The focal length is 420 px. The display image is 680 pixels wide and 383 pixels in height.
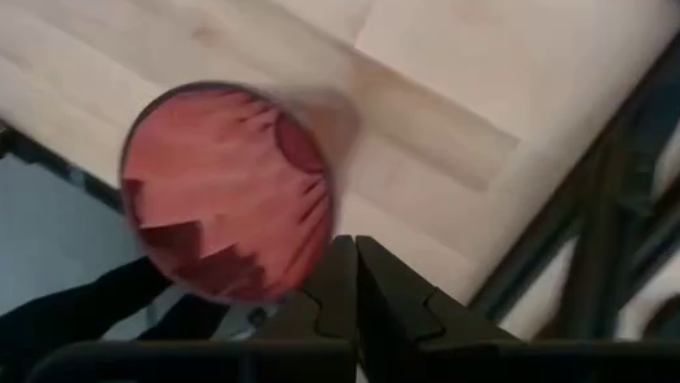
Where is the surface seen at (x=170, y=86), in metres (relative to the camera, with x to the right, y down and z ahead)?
(-0.133, -0.082, 0.319)

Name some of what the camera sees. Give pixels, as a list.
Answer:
- tumbler [226, 192]

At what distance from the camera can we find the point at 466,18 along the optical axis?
26.7 centimetres

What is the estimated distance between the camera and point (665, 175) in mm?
271

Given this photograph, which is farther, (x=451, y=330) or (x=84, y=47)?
(x=84, y=47)

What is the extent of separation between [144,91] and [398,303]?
1.044 feet

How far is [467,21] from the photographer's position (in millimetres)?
267

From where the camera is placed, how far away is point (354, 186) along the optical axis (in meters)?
0.318

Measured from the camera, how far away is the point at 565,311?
0.734 feet

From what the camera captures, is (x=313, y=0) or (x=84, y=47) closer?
(x=313, y=0)

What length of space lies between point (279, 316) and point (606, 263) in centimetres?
21.6

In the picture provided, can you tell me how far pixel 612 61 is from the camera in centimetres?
26.1

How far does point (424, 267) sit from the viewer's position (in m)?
0.329

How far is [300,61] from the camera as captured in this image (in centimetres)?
29.5

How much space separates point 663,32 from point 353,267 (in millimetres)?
273

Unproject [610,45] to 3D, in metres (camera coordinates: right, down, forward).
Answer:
(0.164, -0.089, 0.258)

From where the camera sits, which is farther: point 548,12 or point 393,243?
point 393,243
